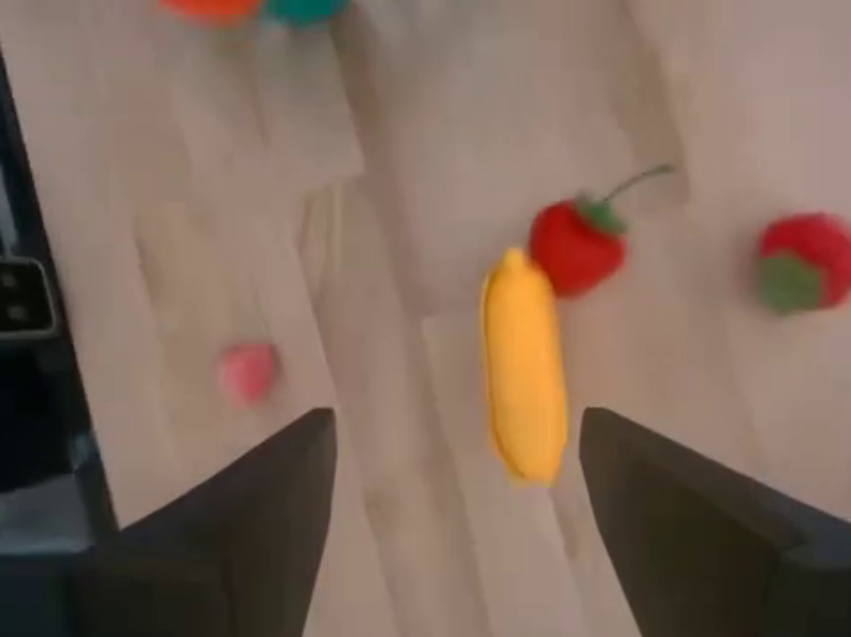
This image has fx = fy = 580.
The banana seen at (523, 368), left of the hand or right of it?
right
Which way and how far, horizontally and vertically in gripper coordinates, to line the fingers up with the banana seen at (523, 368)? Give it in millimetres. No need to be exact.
35 millimetres right / 44 millimetres down
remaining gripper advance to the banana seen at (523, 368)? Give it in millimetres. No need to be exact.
121 millimetres
